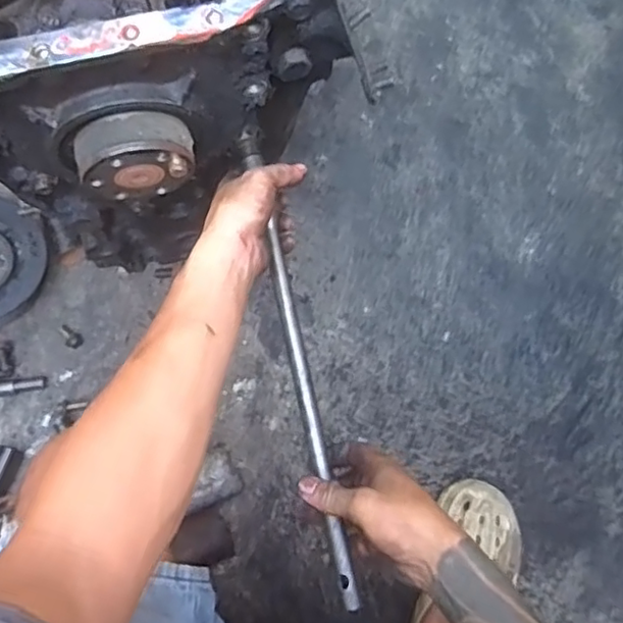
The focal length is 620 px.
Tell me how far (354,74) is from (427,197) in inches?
9.72

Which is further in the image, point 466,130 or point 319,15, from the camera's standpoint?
point 466,130

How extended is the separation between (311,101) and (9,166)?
547 millimetres

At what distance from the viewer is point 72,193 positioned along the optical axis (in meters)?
0.66

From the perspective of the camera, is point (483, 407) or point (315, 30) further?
point (483, 407)

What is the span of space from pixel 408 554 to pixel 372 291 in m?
0.49

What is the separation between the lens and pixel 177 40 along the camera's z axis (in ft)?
1.34

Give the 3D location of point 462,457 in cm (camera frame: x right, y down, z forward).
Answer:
(19.5, 18.5, 81.9)

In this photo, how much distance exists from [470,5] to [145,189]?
2.551 ft

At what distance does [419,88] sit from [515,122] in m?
0.16

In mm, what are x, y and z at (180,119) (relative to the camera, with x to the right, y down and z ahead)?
(-106, -157, 493)

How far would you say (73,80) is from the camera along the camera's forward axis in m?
0.43

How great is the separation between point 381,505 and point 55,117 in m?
0.37

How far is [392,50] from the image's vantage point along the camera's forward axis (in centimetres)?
101.3

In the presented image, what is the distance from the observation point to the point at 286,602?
76.6cm

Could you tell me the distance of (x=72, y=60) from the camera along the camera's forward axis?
40.1 centimetres

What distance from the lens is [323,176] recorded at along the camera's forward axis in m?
0.95

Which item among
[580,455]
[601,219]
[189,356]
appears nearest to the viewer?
[189,356]

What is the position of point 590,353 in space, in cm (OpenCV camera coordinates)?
(38.1, 5.4, 85.1)

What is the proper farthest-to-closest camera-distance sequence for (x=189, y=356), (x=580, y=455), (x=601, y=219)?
1. (x=601, y=219)
2. (x=580, y=455)
3. (x=189, y=356)

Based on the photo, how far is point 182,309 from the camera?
0.44 m

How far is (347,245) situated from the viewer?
0.91 m
